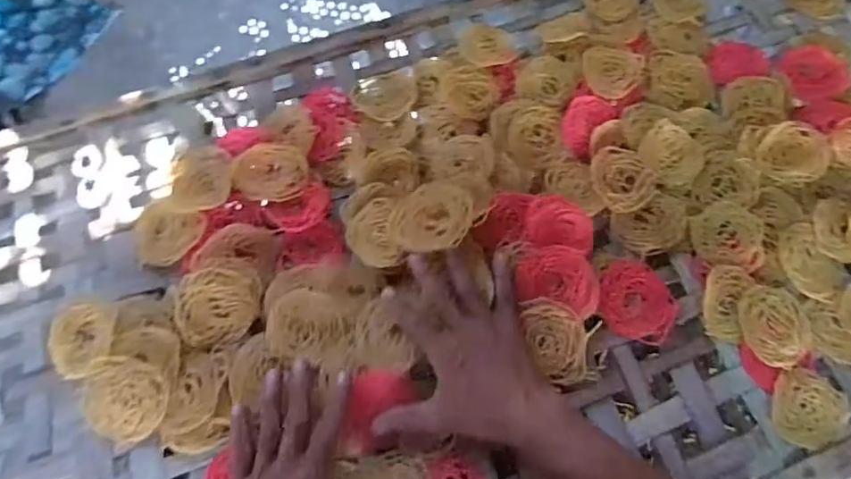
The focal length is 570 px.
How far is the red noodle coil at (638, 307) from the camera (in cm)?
56.2
